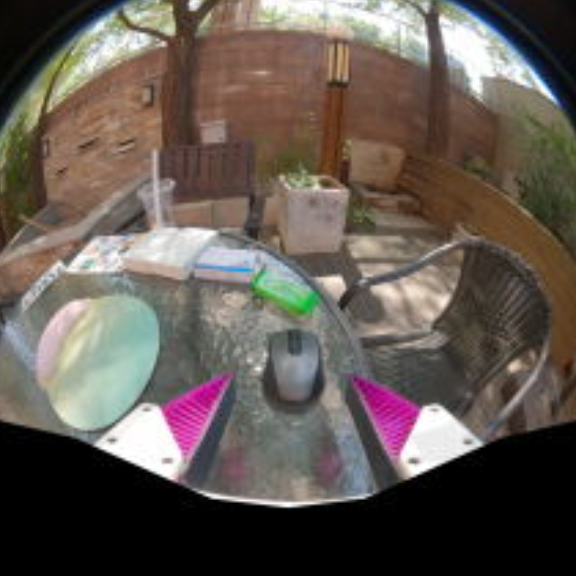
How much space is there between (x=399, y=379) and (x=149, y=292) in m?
0.676

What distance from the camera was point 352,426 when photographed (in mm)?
201

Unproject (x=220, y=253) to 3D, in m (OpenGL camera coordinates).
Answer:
(-0.112, 0.058, -0.389)

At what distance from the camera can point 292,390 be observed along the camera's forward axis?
210 mm

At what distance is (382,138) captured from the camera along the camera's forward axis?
2.784m

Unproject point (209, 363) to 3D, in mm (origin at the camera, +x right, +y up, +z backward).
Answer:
(-88, -85, -252)

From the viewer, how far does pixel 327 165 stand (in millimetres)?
1883

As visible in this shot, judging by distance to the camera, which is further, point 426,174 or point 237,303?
point 426,174

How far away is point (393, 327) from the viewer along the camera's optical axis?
1311 mm

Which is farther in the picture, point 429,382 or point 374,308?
point 374,308

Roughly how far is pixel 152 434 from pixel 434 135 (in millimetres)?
3517

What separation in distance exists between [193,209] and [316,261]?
122.0cm

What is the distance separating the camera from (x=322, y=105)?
2.472 m

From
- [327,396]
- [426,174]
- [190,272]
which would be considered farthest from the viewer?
[426,174]

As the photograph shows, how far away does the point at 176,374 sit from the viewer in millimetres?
237

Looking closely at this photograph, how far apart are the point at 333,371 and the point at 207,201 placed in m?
2.105

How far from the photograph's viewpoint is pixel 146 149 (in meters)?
2.310

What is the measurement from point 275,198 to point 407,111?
258.4 centimetres

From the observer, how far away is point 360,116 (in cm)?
257.1

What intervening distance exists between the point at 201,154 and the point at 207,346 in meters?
1.000

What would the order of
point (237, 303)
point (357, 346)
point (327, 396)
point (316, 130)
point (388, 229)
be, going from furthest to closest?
point (316, 130), point (388, 229), point (237, 303), point (357, 346), point (327, 396)

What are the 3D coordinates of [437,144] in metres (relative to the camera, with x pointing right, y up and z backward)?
(1.932, 1.870, -2.203)

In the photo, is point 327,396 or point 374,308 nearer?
point 327,396
